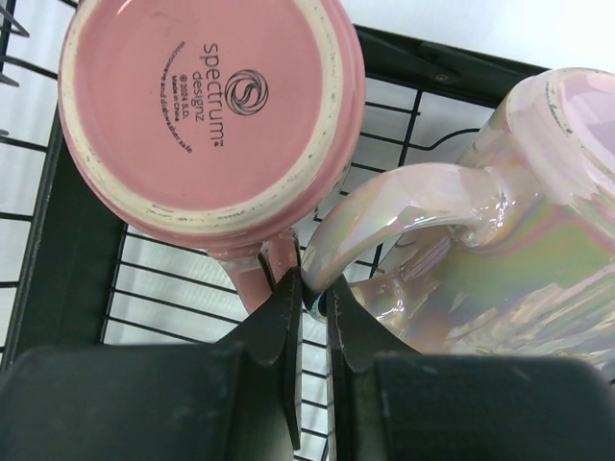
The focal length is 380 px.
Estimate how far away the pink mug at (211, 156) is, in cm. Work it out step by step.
Actual size ≈ 7.6 cm
Edges: (72, 156), (351, 156)
Apparent size = 351 - 72 = 279 px
Depth = focal length × actual size / apparent size = 380 × 7.6 / 279 = 10.4 cm
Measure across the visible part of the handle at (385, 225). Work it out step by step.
Actual size ≈ 5.9 cm
Edges: (304, 254), (498, 185)
Apparent size = √((498 - 304)² + (254 - 185)²) = 206 px
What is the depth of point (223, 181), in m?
0.101
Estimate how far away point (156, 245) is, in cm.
23.4
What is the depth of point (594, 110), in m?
0.101
